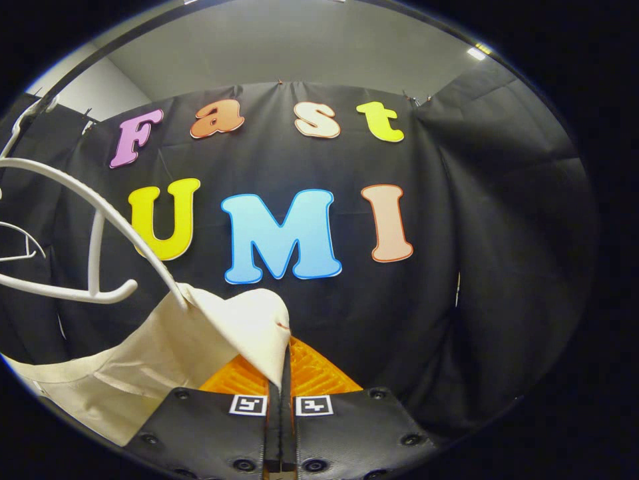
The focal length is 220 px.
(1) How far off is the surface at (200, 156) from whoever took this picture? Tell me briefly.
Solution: The surface at (200, 156) sits 0.601 m from the camera.
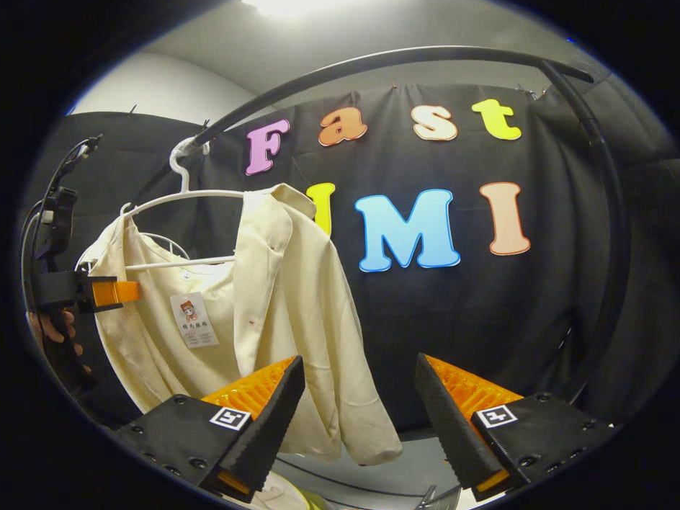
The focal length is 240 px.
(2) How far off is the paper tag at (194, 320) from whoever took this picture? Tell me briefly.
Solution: The paper tag at (194, 320) sits 0.255 m from the camera.
